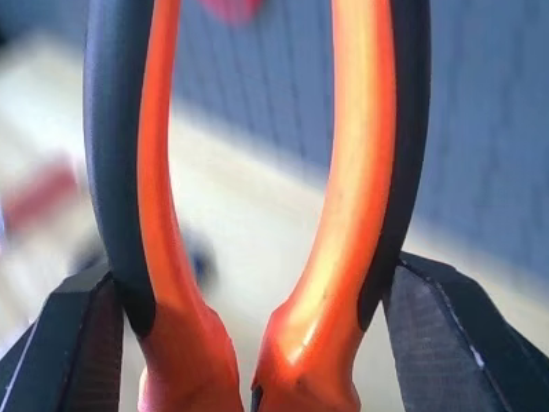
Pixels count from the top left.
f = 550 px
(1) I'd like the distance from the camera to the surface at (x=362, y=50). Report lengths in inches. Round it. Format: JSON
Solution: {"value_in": 3}
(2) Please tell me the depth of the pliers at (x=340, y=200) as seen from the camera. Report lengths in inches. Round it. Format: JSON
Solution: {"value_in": 3}
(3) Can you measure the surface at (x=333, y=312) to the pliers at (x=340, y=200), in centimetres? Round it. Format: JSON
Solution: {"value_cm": 2}
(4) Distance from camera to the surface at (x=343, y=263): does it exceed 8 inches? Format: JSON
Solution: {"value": false}
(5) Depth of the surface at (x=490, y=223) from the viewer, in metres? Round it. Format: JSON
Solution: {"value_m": 0.34}
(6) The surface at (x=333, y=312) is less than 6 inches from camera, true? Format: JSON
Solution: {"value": true}
